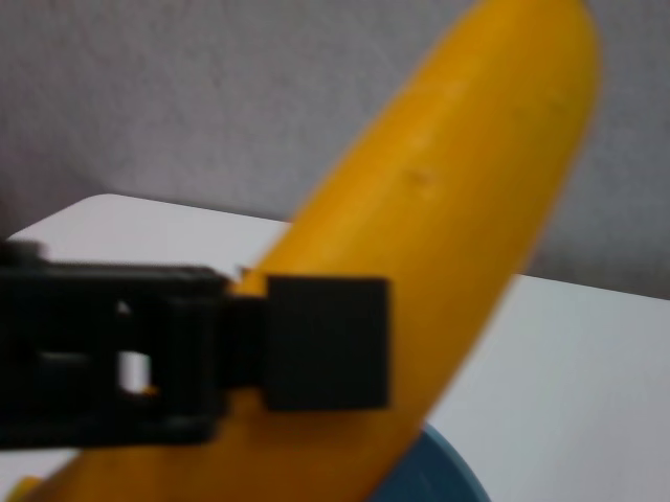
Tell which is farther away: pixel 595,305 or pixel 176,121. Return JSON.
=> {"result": "pixel 176,121"}
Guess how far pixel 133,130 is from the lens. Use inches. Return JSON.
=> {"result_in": 29.5}
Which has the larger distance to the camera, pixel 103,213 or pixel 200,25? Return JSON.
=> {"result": "pixel 103,213"}
